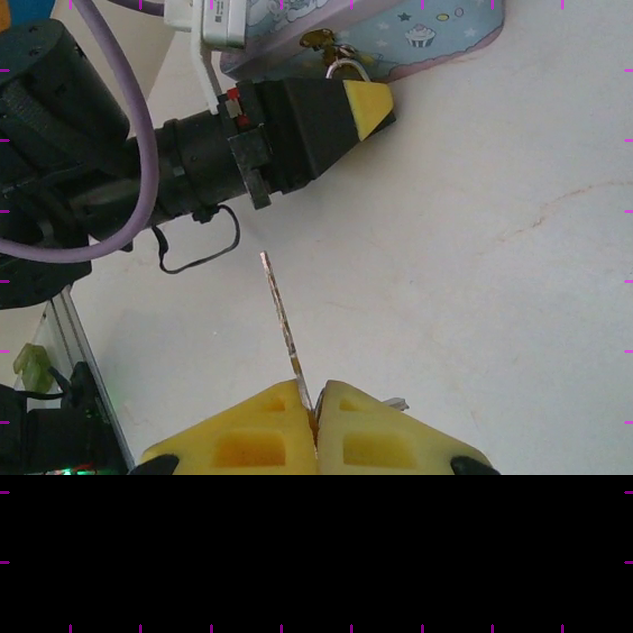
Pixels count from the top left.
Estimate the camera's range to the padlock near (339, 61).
Its depth is about 26.3 cm.
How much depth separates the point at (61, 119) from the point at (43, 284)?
I'd say 5.2 cm.
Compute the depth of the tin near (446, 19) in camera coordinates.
23.3 cm.
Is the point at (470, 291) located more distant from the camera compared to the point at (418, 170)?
No
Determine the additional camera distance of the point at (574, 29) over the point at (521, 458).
3.1 cm more distance.
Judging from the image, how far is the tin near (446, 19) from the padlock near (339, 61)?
That's roughly 6.3 cm.
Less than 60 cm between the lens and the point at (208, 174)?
Yes
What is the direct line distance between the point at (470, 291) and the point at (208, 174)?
It comes to 15.7 cm.
